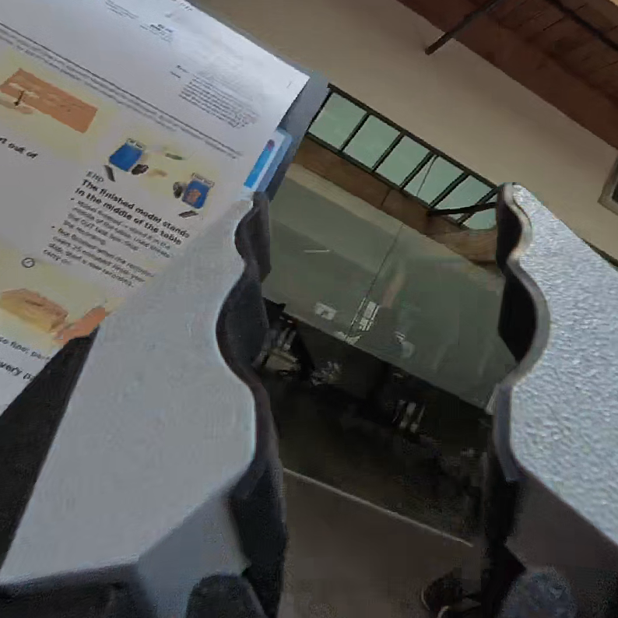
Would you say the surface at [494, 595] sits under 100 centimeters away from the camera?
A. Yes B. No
B.

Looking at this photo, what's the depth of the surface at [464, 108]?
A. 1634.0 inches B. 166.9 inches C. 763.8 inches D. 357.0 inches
B.

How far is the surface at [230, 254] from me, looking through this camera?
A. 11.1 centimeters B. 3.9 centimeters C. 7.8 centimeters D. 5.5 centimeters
A.

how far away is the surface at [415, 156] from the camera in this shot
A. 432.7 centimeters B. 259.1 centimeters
A.

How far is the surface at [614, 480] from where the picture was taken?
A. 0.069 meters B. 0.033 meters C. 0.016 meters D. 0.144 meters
A.

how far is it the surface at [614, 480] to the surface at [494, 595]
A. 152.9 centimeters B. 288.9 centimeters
B.

